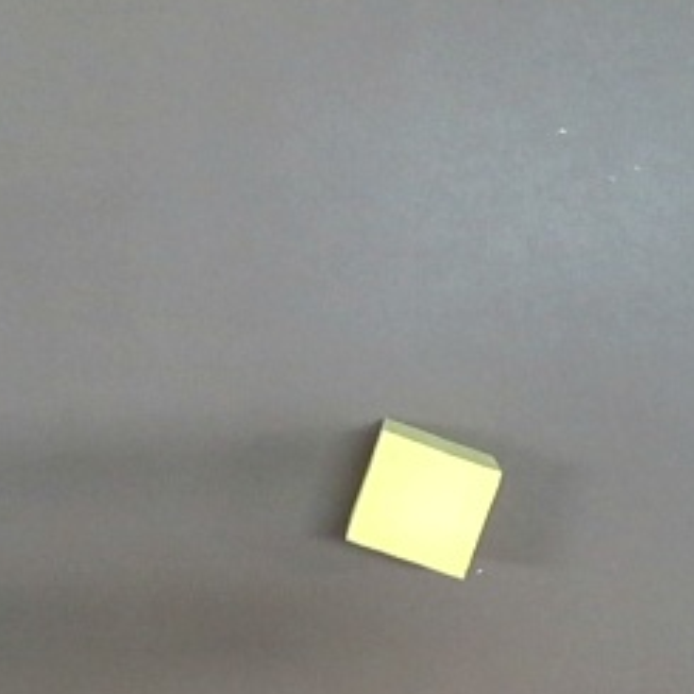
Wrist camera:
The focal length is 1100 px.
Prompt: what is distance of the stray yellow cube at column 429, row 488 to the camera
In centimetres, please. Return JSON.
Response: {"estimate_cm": 54}

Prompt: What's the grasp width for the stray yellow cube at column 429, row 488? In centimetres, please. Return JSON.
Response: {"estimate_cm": 6}

